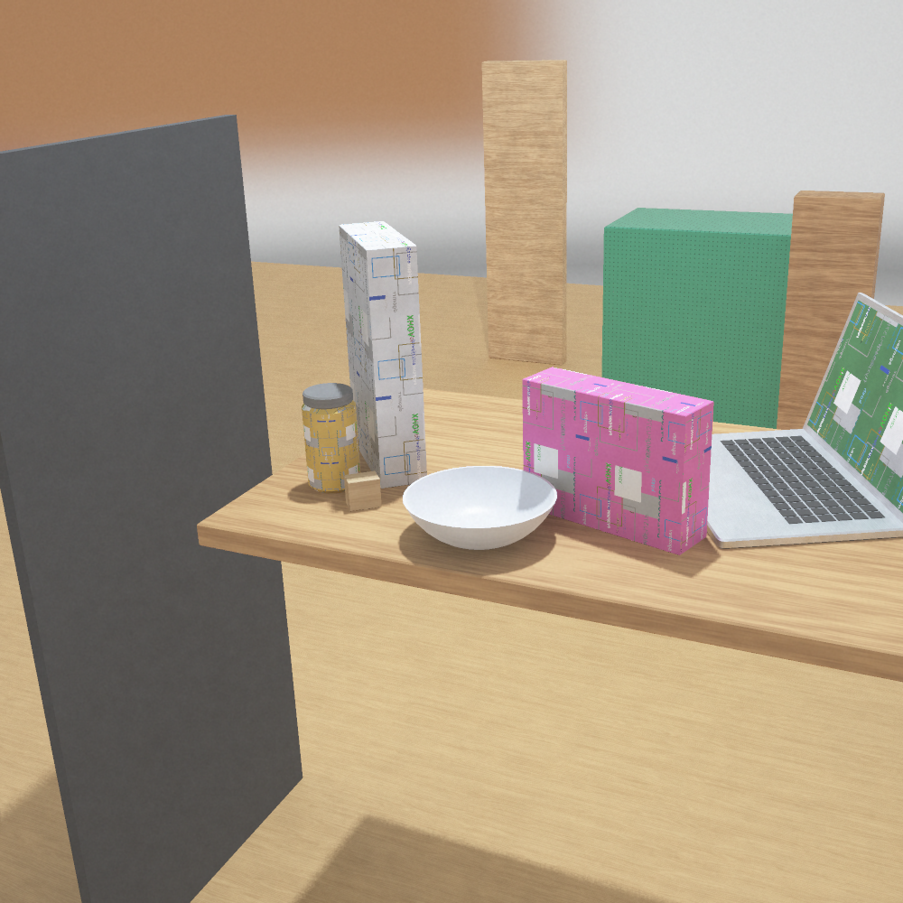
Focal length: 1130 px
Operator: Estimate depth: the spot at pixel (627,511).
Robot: 4 ft.
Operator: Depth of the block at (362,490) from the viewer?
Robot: 4 ft.
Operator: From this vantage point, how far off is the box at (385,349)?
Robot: 5 ft.
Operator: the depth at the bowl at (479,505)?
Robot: 4 ft.
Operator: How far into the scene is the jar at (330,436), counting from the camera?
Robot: 5 ft.
